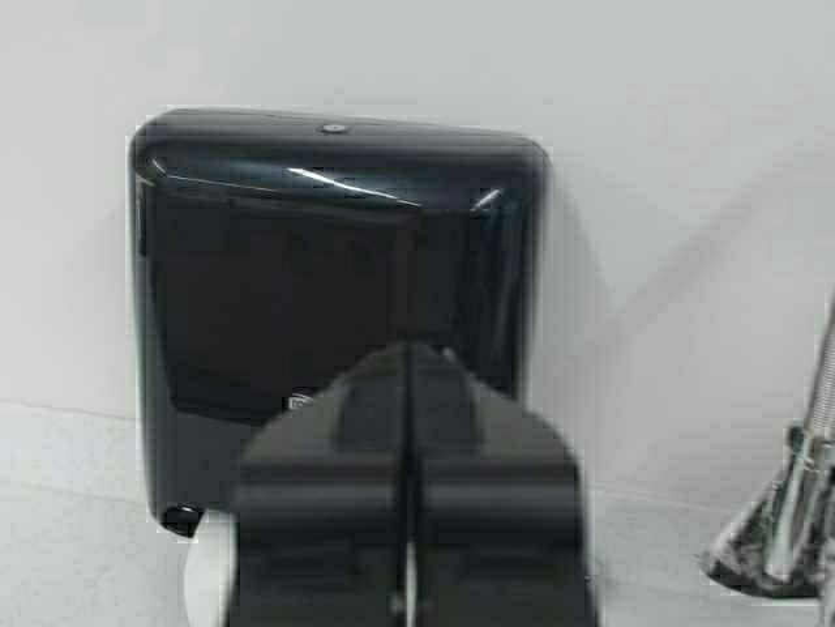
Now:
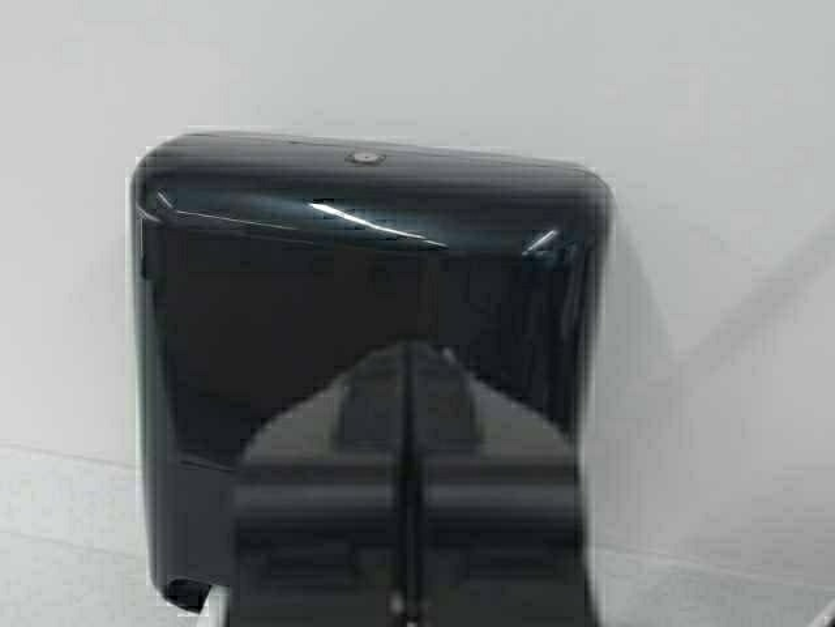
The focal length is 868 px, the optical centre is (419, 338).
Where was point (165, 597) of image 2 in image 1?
[163, 525]
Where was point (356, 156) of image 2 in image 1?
[326, 126]
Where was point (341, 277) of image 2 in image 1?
[314, 232]
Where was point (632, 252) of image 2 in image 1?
[574, 213]
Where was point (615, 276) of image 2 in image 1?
[560, 235]
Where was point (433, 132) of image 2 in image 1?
[397, 107]
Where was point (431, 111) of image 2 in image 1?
[394, 89]
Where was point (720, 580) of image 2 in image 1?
[659, 508]
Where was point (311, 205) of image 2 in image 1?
[287, 170]
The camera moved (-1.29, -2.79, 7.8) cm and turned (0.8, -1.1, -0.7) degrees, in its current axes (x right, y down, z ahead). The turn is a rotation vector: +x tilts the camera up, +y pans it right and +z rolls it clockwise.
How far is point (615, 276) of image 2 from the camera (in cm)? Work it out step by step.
Same point in image 1: (560, 235)
Lens distortion: small
Corrected for the turn = (560, 235) rotated by (-0.8, 1.1, 0.7) degrees = (578, 249)
Parallax in x = 578 - 615 = -37 px
Pixels from centre = 578 - 419 = 159 px
Depth = (focal length * move right - pixels from centre * move ahead) / parallax = (868 * (-1.29) - 159 * 7.8) / (-37) = (-1119.72 - 1240.2) / (-37) = -2359.92 / (-37) = 63.8 cm
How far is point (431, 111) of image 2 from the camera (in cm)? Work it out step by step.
Same point in image 1: (394, 89)
Lens distortion: small
Corrected for the turn = (394, 89) rotated by (-0.8, 1.1, 0.7) degrees = (414, 102)
Parallax in x = 414 - 431 = -17 px
Pixels from centre = 414 - 419 = -5 px
Depth = (focal length * move right - pixels from centre * move ahead) / parallax = (868 * (-1.29) - (-5) * 7.8) / (-17) = (-1119.72 - (-39)) / (-17) = -1080.72 / (-17) = 63.6 cm
